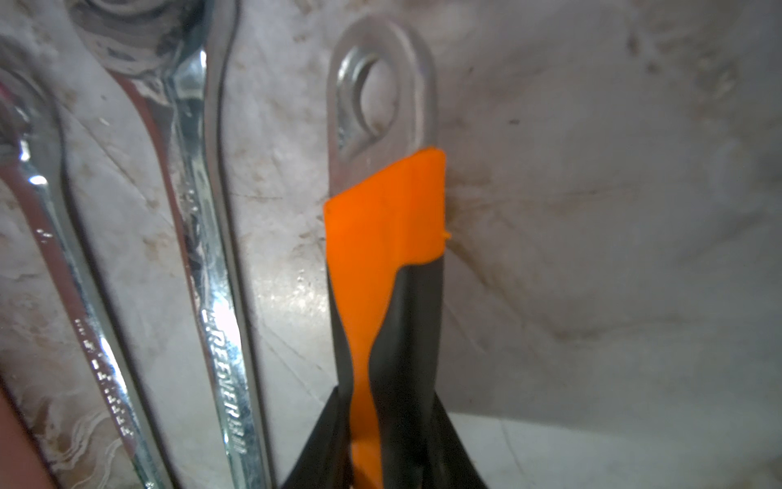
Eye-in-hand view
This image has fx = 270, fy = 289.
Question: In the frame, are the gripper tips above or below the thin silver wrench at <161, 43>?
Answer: The gripper tips appear below the thin silver wrench at <161, 43> in the frame.

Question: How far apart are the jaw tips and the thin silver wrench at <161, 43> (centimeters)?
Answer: The gap is 11.7cm.

